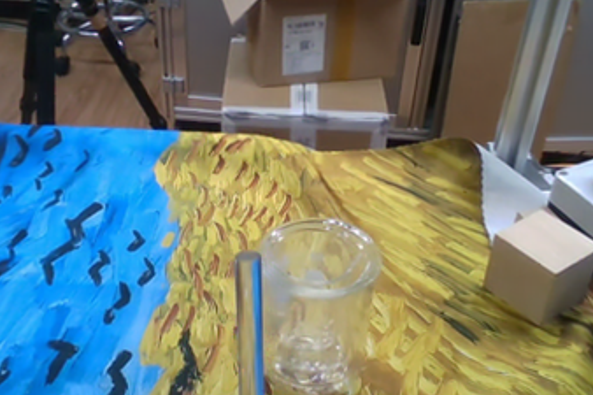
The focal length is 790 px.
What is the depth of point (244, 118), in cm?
181.2
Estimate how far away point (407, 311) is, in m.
0.648
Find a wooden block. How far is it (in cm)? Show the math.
Position in the image: (542, 255)
Opposite edges: (495, 236), (584, 295)
Apparent span = sqrt((584 - 495)^2 + (295 - 236)^2) = 107 px
True span ≈ 9.0 cm
Distance = focal length * true span / apparent span = 790 * 9.0 / 107 = 66.4 cm
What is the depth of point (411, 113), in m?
2.215
